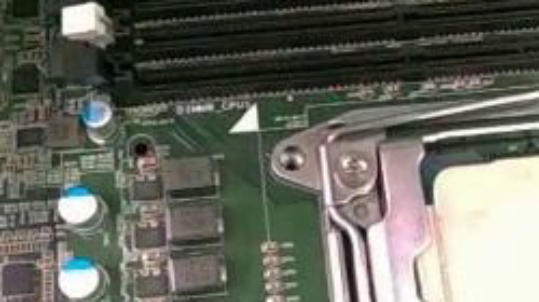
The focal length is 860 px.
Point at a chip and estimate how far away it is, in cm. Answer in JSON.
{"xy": [197, 272], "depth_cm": 16.9}
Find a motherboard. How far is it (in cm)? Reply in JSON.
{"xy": [111, 264], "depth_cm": 17.7}
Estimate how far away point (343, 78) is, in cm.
18.9
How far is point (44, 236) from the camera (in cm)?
17.9
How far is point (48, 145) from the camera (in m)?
0.184
